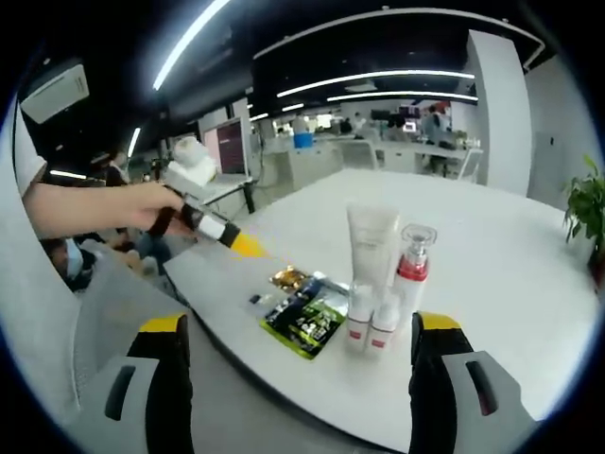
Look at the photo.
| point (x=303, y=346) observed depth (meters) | 0.25 |
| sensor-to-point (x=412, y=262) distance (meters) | 0.19 |
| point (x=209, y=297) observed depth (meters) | 0.38 |
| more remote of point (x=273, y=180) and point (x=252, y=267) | point (x=273, y=180) |
